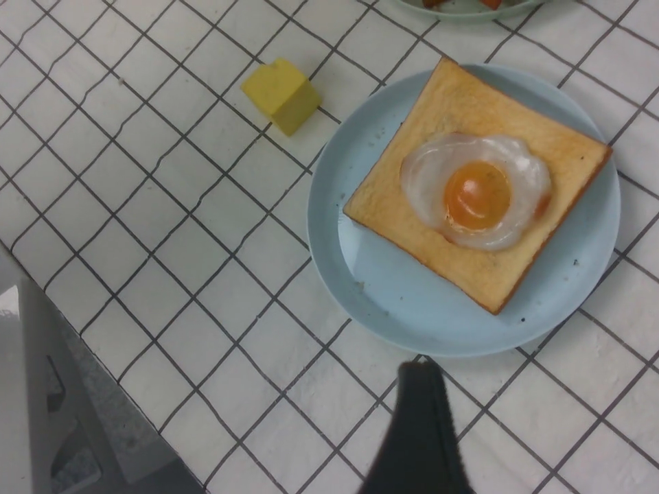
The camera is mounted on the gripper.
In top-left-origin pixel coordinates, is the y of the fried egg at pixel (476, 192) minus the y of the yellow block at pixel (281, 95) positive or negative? Positive.
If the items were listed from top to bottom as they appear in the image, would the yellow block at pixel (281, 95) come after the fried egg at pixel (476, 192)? No.
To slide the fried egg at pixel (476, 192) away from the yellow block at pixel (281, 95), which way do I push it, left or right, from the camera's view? Right.
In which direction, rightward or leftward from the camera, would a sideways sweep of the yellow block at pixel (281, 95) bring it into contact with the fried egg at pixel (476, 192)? Rightward.
